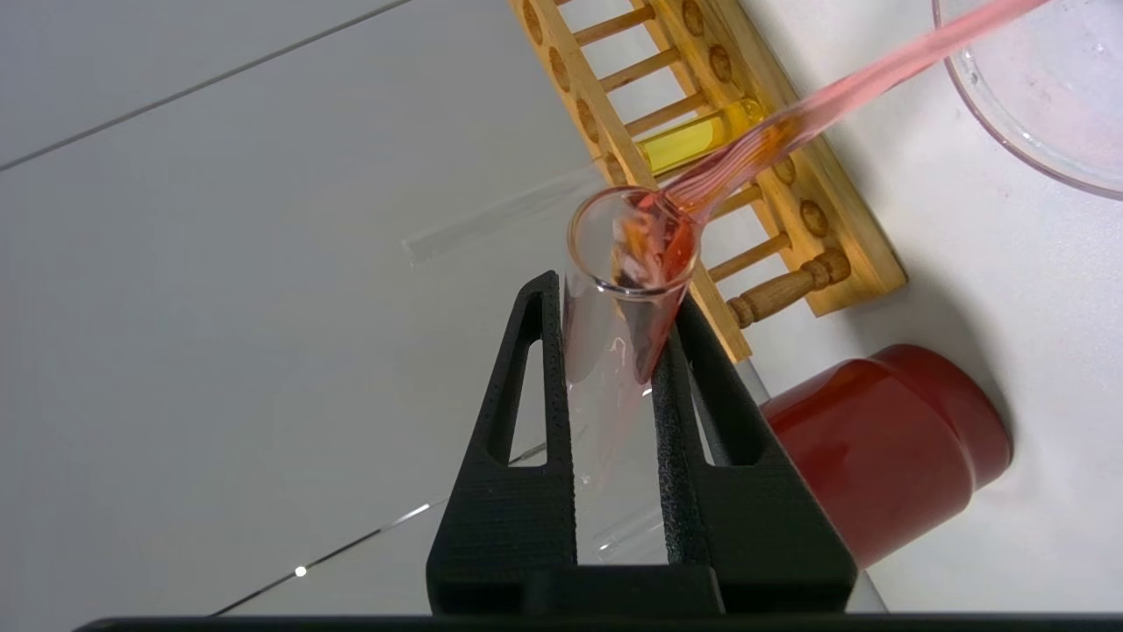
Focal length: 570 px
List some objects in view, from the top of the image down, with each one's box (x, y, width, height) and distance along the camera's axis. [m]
- wooden test tube rack: [509, 0, 398, 362]; 0.256 m
- yellow liquid test tube: [636, 98, 128, 78]; 0.257 m
- red jar: [762, 345, 250, 223]; 0.225 m

